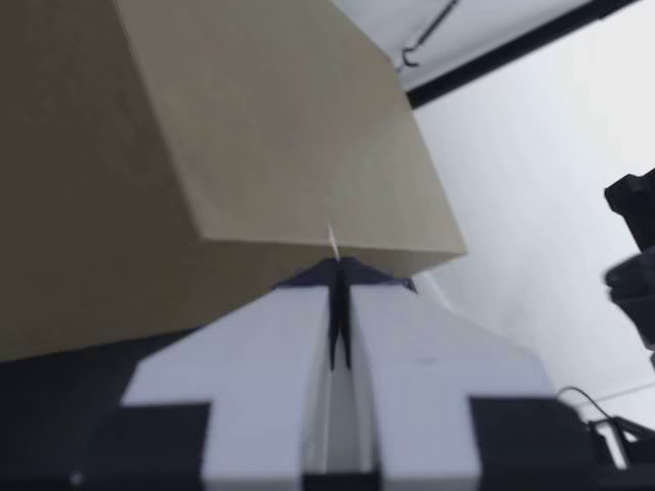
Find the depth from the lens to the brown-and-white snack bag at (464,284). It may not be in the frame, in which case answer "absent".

absent

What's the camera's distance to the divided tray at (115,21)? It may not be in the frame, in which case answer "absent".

absent

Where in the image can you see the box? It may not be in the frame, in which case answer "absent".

(256,133)

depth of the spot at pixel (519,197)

76.7 cm

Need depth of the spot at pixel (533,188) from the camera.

75.8 cm

